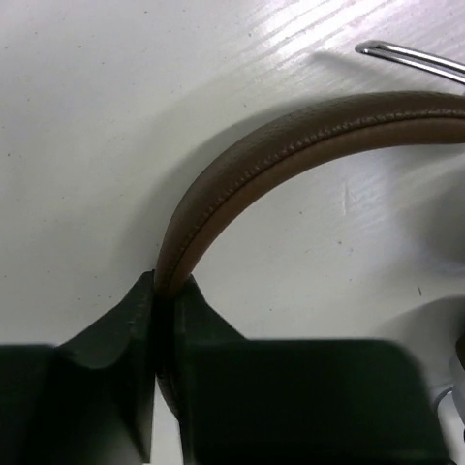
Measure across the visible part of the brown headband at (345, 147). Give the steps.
Real size ≈ 9.2 cm
Opposite edges: (165, 234), (456, 95)
Size in pixels = sqrt((456 - 165)^2 + (234 - 95)^2) = 322 px
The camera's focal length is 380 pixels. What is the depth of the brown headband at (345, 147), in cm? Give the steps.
Distance from the camera = focal length * real size / size in pixels = 380 * 9.2 / 322 = 10.9 cm
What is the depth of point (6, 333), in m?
0.162
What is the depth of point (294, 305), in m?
0.154
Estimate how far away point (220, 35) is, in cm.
11.5
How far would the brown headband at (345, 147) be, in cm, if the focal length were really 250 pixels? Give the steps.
Distance from the camera = focal length * real size / size in pixels = 250 * 9.2 / 322 = 7.1 cm
